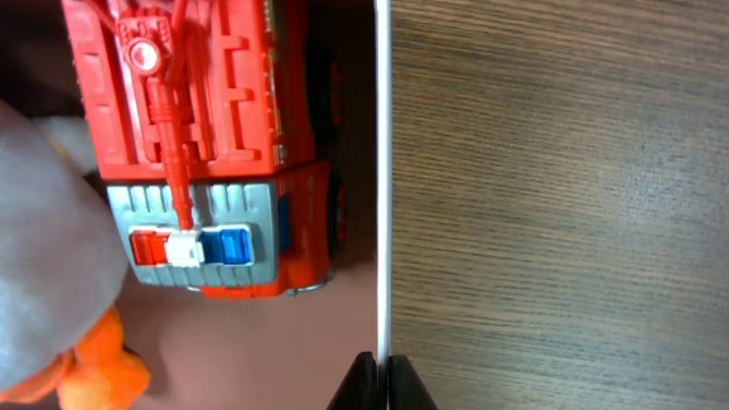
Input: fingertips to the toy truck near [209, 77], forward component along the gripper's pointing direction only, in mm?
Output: In the pointing direction, the distance still to close between the jaws and the toy truck near [209, 77] is 25 millimeters.
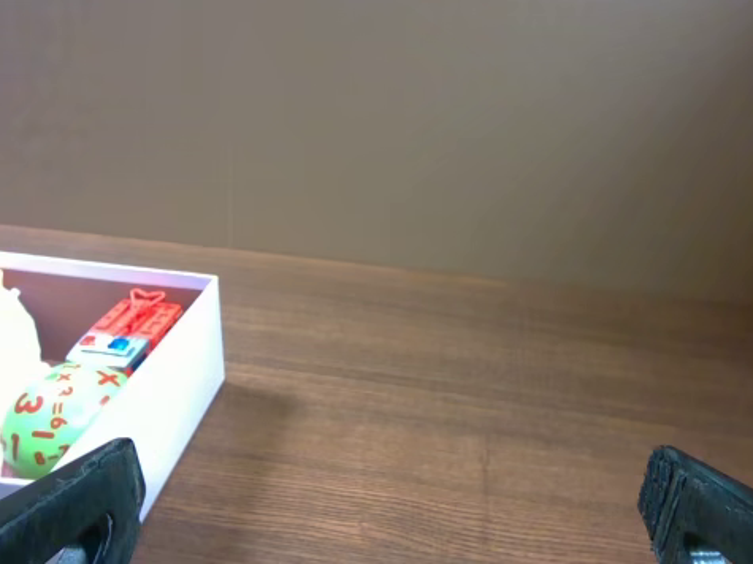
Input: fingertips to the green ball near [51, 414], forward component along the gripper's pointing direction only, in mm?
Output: In the pointing direction, the distance still to close between the jaws and the green ball near [51, 414] is 121 millimeters.
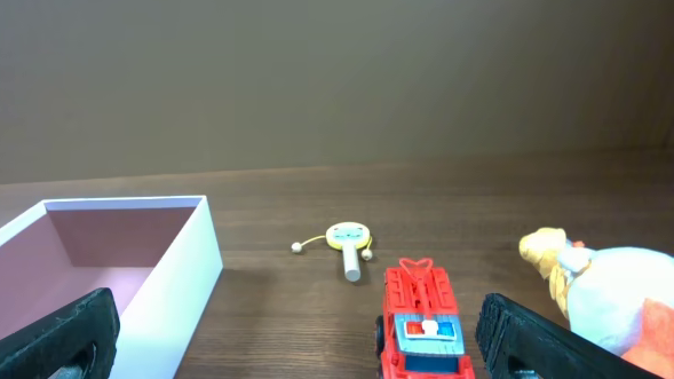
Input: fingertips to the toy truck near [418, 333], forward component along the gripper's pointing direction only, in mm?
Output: In the pointing direction, the distance still to close between the jaws and the toy truck near [418, 333] is 92 millimeters.
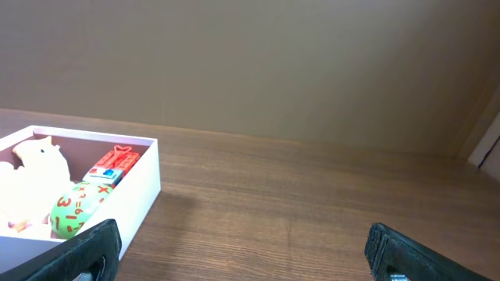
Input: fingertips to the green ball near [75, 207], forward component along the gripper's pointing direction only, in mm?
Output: In the pointing direction, the distance still to close between the jaws and the green ball near [75, 207] is 121 millimeters.
